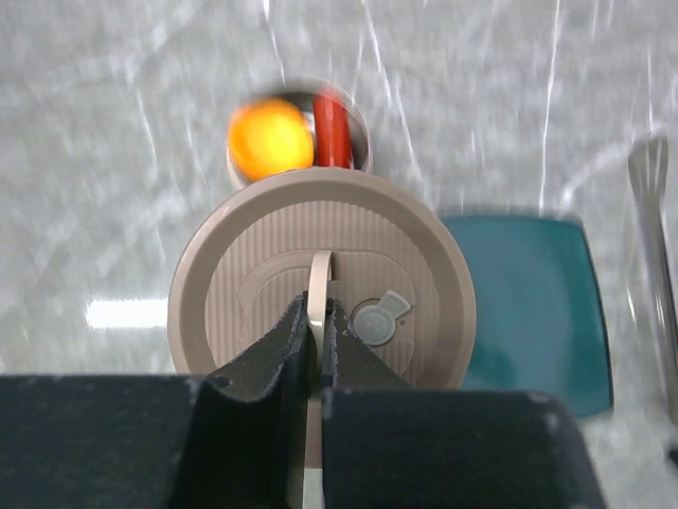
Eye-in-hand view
ball position in the image - (270, 138)
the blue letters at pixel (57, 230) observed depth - Not in the image.
point-to-point distance pixel (521, 370)–pixel (143, 354) - 12.0 inches.
depth of the lid at pixel (265, 276) - 6.2 inches.
depth order pixel (88, 158) vs pixel (482, 62) - farther - Pixel (482, 62).
